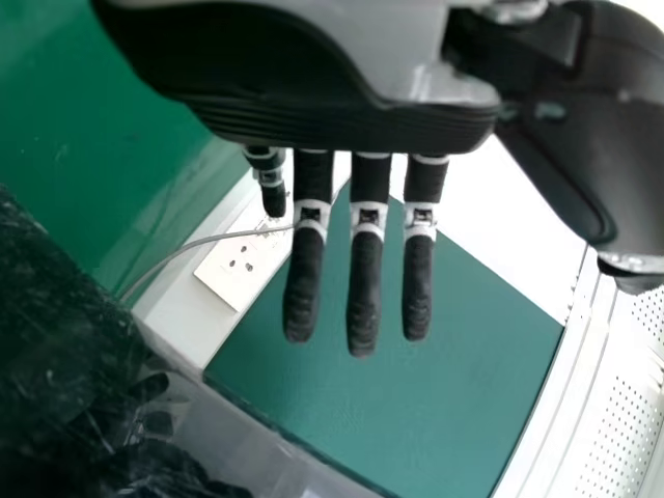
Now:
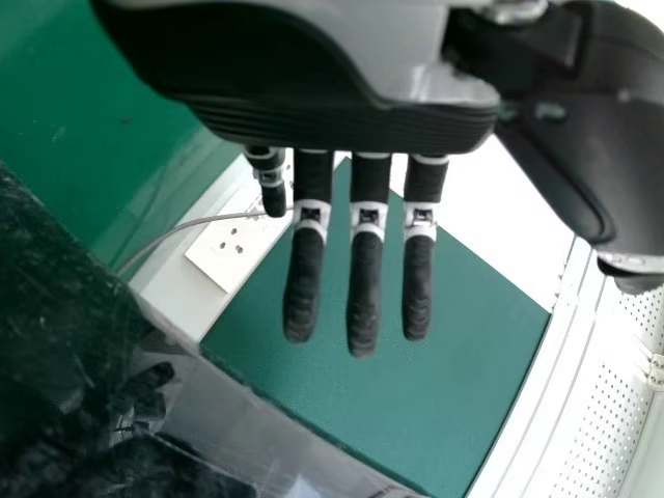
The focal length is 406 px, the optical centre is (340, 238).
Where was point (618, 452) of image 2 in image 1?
[633, 464]
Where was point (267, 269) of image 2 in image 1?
[277, 287]
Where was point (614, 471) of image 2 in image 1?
[630, 483]
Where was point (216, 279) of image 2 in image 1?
[225, 298]
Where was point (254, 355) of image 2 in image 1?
[266, 375]
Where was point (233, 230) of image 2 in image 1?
[243, 248]
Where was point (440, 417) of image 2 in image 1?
[455, 435]
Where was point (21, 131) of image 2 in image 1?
[22, 149]
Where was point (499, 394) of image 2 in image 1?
[514, 410]
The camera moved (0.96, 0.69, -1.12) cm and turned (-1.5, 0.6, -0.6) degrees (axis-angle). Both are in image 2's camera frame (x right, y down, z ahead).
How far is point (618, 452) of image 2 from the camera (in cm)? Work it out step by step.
Same point in image 1: (633, 464)
Lens distortion: too large to triangulate
Depth by eye: about 54.4 cm
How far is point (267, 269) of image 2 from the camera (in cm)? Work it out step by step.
Same point in image 1: (277, 287)
Lens distortion: small
Without the rotation = (277, 287) rotated by (1.5, -0.6, 0.6) degrees = (272, 276)
Parallax in y = 276 - 269 = 7 px, too small to triangulate
Depth by eye: about 50.3 cm
